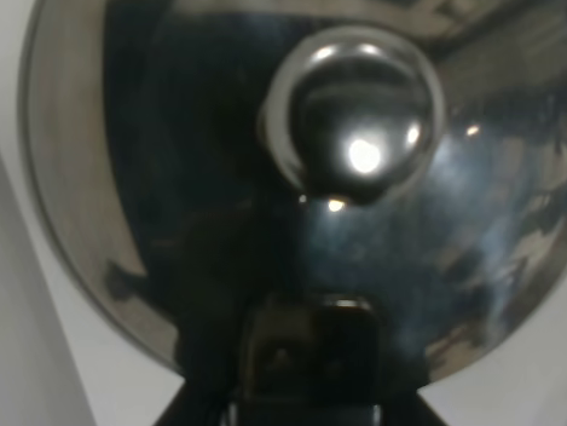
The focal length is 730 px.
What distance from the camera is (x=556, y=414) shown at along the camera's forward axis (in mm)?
217

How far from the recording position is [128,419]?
0.30m

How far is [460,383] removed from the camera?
22.6 centimetres

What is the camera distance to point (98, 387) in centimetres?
29.8

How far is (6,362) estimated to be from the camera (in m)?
0.31

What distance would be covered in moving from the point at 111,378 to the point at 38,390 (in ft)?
0.13

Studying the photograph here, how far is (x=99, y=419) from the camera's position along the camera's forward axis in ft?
1.00

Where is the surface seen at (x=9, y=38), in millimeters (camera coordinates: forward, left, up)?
(257, 96, 61)

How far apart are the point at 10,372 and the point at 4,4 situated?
149 millimetres

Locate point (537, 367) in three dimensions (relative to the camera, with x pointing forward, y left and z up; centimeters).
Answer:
(21.5, -7.2, -4.4)

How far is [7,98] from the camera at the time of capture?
26.6cm

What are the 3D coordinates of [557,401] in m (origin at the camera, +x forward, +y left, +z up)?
(0.216, -0.078, -0.054)

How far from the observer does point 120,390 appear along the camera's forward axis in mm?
293

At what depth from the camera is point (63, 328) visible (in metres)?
0.30

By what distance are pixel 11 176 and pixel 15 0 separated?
0.07 m
